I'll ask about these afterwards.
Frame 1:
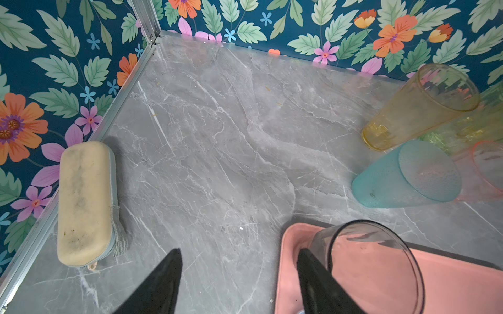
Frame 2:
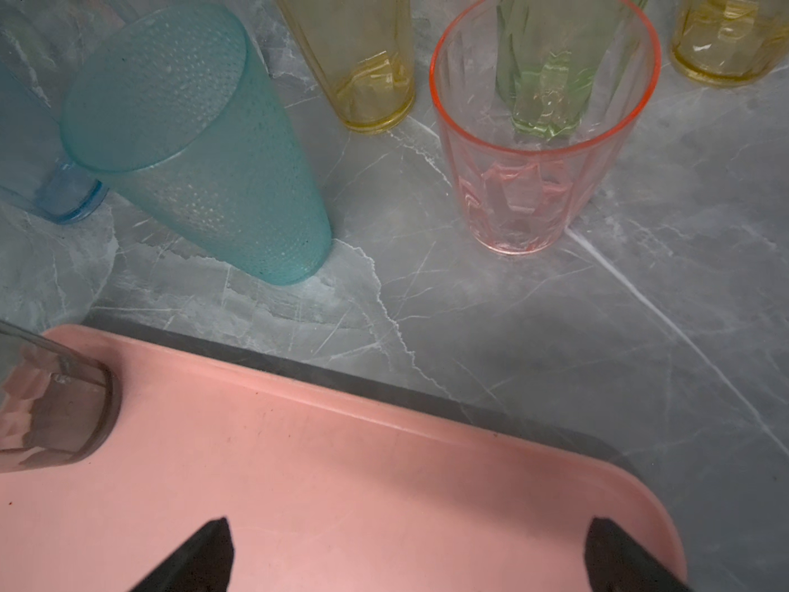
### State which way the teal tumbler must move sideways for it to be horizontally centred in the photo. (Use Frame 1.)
left

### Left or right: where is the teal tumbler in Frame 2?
left

